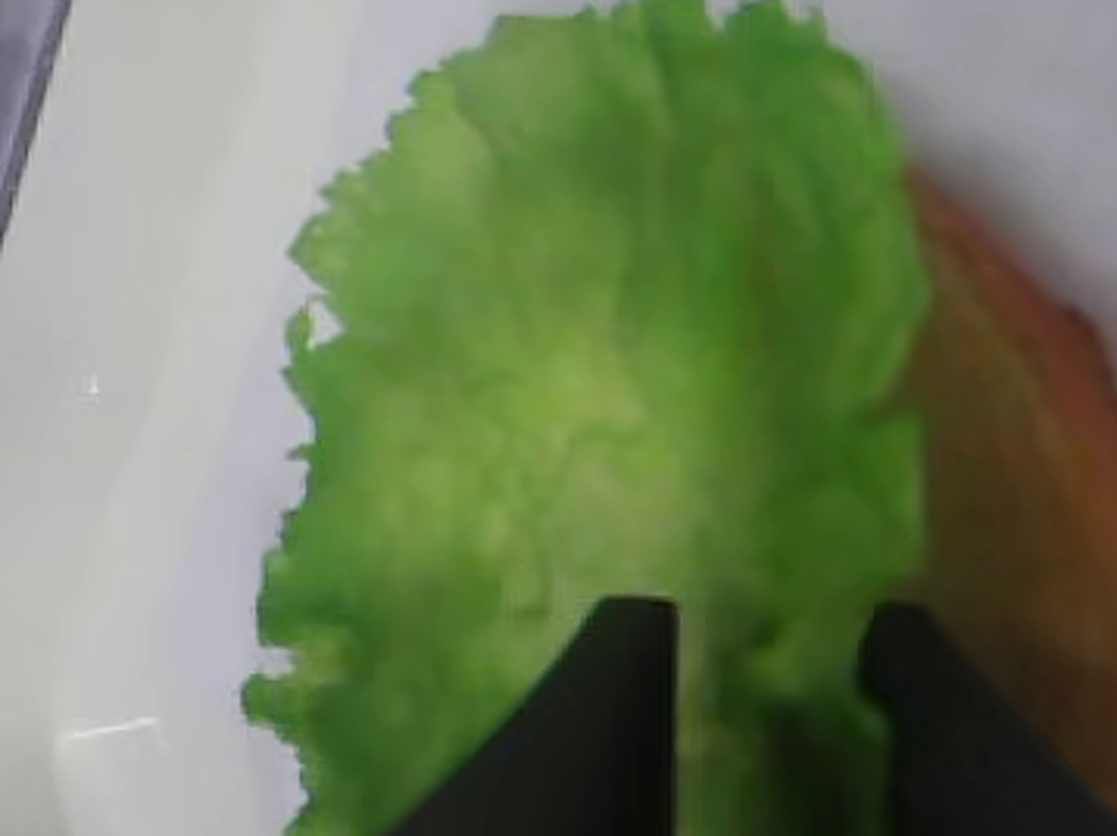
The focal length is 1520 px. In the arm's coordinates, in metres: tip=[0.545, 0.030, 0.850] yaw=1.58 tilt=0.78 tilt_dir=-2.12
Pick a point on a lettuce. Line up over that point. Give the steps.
Lettuce: at (597, 354)
Spot straight below the gripper: (776, 680)
Offset right in the image: about -0.016 m
Offset up in the image: about 0.026 m
Image right, in the arm's axes = (cos(yaw), sin(yaw)) = (cos(1.58), sin(1.58)) = (-0.009, 1.000)
Image up, in the arm's axes = (-sin(yaw), cos(yaw)) = (-1.000, -0.009)
Move = offset right * image right + offset up * image up = -0.016 * (-0.009, 1.000) + 0.026 * (-1.000, -0.009) = (-0.026, -0.016) m
Goal = tip + move = (0.545, 0.030) + (-0.026, -0.016) = (0.519, 0.014) m
Length of the move = sqrt((-0.026)^2 + (-0.016)^2) = 0.031 m
Lined up to begin with (within 0.02 m)? 0.031 >= 0.02, so no
